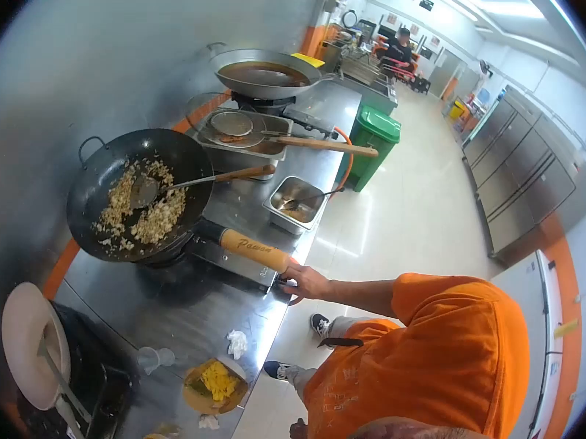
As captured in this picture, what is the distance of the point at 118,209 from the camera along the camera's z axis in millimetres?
458

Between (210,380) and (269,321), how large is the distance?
0.235 m

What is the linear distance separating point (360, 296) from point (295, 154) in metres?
0.709

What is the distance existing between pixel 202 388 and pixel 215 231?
0.381 metres

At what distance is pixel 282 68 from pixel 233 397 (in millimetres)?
1288

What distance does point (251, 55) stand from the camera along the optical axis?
2.837 feet

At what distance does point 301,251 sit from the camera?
2.281 ft

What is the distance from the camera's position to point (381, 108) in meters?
1.580

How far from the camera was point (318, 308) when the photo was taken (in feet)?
4.510

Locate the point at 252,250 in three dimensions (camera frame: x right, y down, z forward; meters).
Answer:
(-0.069, 0.052, 0.373)

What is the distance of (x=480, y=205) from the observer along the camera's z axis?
2497mm

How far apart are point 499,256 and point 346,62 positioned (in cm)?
262.7

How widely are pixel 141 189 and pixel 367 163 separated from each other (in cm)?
175.1

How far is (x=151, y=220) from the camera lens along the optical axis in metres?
0.483

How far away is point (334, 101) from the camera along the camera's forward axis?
1684mm

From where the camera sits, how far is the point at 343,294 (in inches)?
19.27

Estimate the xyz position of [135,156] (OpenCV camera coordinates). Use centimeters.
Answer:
(-45.3, -18.3, 51.2)

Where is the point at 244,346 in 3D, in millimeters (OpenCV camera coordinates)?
(-119, 309, 475)
